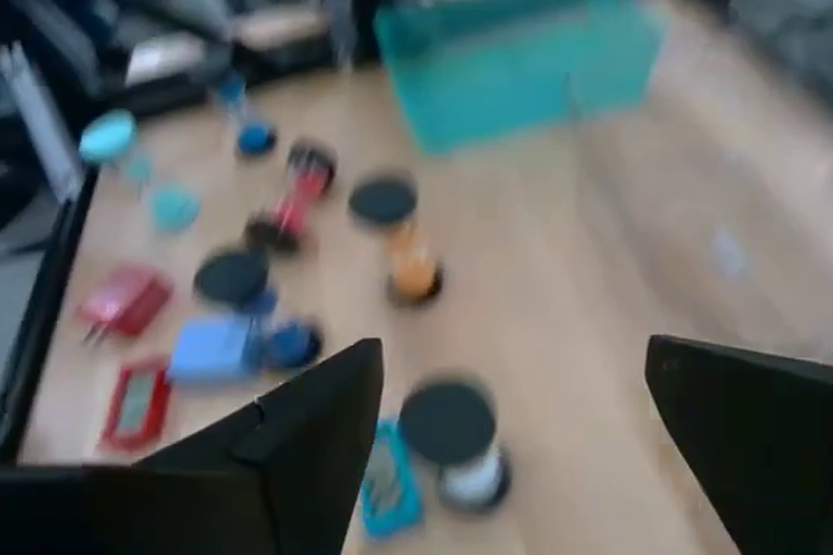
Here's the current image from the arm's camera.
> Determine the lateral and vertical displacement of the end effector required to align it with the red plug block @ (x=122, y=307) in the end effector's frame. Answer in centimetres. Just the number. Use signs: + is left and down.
29.1, 10.8
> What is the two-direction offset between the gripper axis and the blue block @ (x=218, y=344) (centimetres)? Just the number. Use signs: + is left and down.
19.7, 12.0
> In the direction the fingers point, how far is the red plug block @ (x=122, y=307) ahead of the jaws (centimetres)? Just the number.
26.5
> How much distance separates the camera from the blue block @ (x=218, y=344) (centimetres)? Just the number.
36.4
